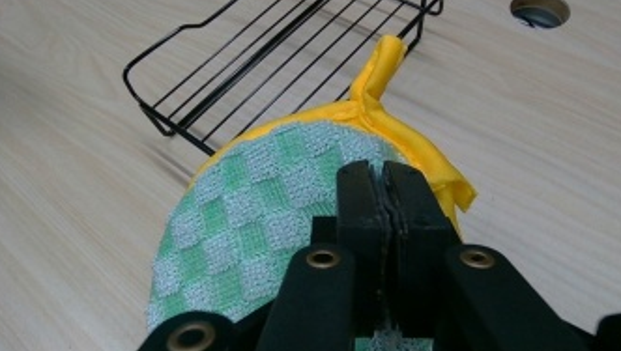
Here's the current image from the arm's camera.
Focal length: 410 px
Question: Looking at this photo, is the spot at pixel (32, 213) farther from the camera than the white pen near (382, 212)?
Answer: I'd need a view that shows the white pen, and this one doesn't.

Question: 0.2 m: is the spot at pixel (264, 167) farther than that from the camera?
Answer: No

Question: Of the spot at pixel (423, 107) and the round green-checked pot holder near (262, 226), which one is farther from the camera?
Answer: The spot at pixel (423, 107) is further away.

